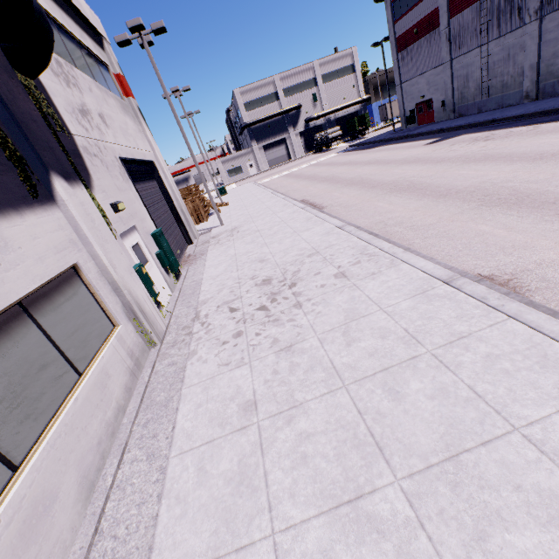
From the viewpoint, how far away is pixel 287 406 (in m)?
3.78

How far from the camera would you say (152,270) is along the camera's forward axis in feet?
28.5

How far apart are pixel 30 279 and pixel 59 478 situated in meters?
2.63

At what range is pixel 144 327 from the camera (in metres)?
6.40

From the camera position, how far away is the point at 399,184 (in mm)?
13164

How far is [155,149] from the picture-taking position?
14.6m

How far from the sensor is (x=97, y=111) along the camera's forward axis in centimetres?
909

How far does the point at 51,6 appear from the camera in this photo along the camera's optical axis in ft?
28.4

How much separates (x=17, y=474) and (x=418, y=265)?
266 inches

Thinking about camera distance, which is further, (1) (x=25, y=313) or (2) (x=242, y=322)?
(2) (x=242, y=322)

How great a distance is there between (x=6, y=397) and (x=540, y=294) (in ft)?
24.4

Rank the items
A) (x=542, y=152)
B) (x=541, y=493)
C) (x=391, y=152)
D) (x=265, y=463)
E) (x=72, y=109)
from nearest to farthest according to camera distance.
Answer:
(x=541, y=493) → (x=265, y=463) → (x=72, y=109) → (x=542, y=152) → (x=391, y=152)

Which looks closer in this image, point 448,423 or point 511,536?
point 511,536

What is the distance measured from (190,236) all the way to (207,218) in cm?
589

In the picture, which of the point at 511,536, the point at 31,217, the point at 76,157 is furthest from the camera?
the point at 76,157

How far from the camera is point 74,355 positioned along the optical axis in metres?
4.41

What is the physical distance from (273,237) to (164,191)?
7.13 meters

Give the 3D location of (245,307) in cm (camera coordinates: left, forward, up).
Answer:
(81, 673, -66)

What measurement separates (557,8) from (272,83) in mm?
44815

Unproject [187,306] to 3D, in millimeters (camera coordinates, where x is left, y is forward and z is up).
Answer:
(2748, 8336, -795)

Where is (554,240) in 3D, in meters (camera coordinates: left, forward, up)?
(-5.43, 5.53, 0.77)

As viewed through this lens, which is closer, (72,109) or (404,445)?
(404,445)

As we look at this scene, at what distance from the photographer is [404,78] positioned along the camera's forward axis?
106 feet
